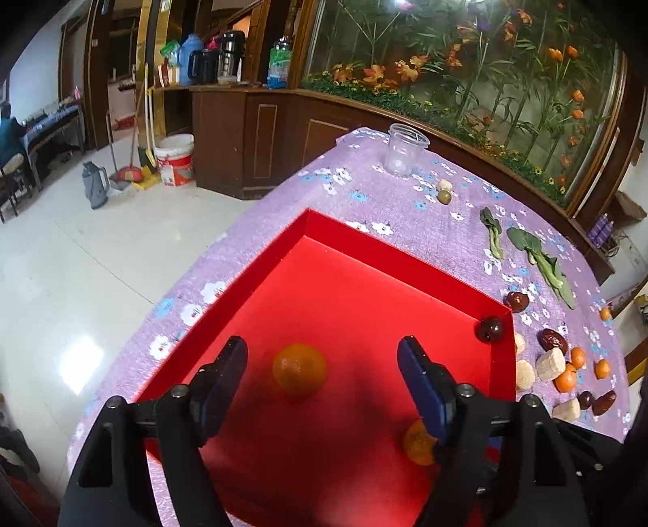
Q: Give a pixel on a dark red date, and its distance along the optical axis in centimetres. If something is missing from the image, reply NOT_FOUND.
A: <491, 329>, 19.3 centimetres
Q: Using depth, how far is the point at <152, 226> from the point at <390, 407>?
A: I'd say 157.4 centimetres.
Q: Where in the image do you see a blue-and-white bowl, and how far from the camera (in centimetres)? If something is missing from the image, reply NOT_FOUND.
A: NOT_FOUND
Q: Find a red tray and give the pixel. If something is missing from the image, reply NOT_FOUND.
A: <389, 247>
